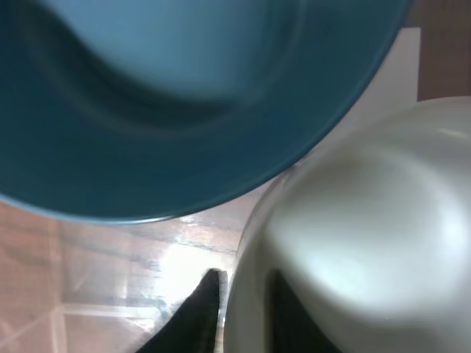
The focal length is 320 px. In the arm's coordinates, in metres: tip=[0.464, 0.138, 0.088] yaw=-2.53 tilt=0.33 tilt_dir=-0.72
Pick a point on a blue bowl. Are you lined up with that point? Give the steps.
Blue bowl: at (93, 152)
Going straight down, the gripper lands at: (256, 218)
Gap right in the image ≈ -0.060 m
Gap up in the image ≈ 0.041 m
Image right, in the arm's axes = (cos(yaw), sin(yaw)) = (cos(-2.53), sin(-2.53)) = (-0.819, -0.574)
Image up, in the arm's axes = (-sin(yaw), cos(yaw)) = (0.574, -0.819)
Move = gap right × image right + gap up × image up = -0.060 × (-0.819, -0.574) + 0.041 × (0.574, -0.819) = (0.073, 0.001) m
New position = tip + move = (0.464, 0.138) + (0.073, 0.001) = (0.537, 0.139) m
Distance to move = √(0.073² + 0.001²) = 0.073 m
Lined up (within 0.02 m)? 0.073 ≥ 0.02, so no
